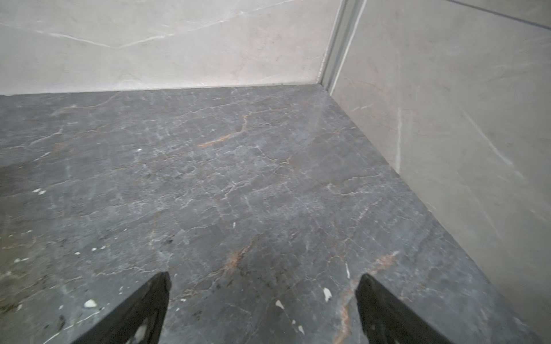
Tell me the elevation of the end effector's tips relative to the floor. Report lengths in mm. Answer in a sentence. The drop is 100 mm.
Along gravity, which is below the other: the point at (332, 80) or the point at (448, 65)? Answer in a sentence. It's the point at (332, 80).
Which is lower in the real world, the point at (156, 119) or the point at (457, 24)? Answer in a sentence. The point at (156, 119) is lower.
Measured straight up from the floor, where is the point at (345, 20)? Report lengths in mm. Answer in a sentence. It's 124 mm up.
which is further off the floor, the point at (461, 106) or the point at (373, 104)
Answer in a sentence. It's the point at (461, 106).
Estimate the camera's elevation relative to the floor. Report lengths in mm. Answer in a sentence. The camera is at 203 mm.
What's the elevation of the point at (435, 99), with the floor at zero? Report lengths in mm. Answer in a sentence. It's 86 mm up.
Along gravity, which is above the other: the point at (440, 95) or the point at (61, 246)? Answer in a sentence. It's the point at (440, 95).
